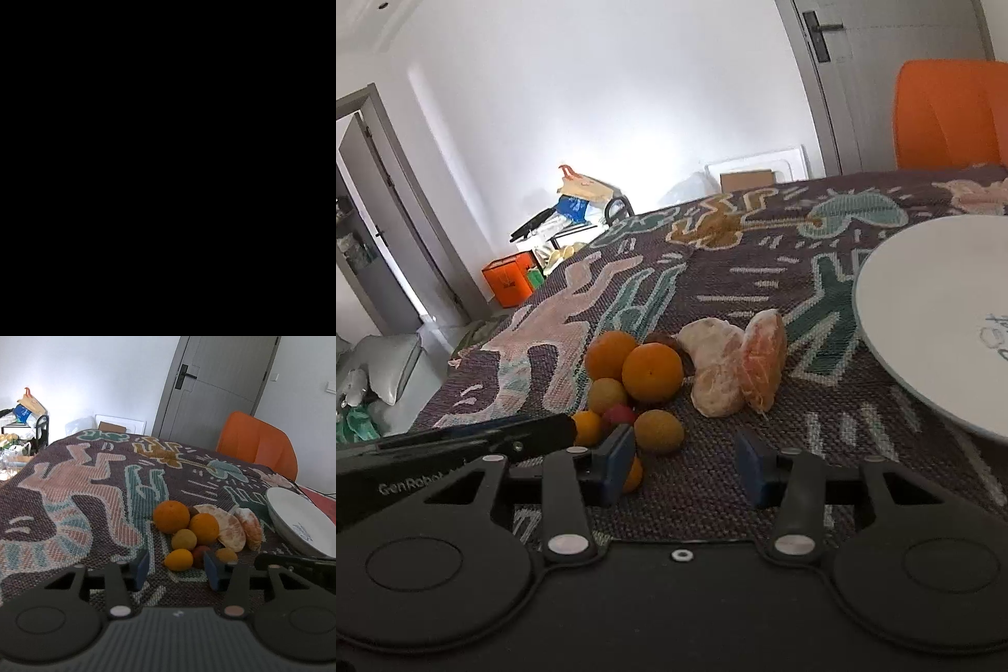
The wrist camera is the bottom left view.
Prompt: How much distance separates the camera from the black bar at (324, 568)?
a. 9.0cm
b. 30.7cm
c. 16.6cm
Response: a

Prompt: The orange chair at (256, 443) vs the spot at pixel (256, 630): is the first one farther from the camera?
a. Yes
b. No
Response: a

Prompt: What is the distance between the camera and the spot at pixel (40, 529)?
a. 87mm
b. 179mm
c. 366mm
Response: b

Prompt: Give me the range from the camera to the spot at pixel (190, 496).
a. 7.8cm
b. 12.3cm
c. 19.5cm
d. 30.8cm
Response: d

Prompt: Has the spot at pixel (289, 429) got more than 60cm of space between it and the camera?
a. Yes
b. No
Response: a

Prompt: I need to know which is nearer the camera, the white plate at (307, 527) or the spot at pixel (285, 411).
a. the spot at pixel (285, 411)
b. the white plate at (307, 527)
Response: b

